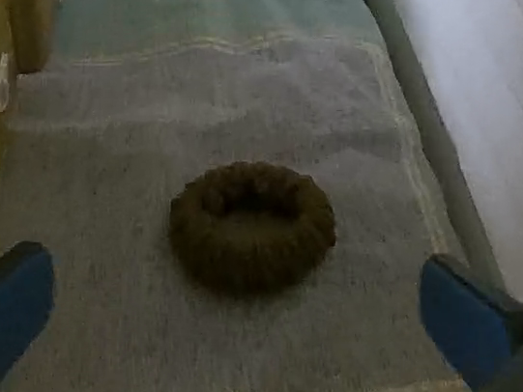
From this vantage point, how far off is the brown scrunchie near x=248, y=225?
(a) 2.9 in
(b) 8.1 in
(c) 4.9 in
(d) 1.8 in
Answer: b
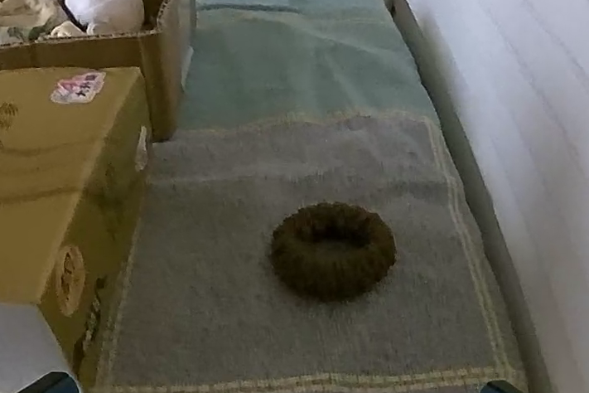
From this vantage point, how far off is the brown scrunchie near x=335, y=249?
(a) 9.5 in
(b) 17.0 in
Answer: a
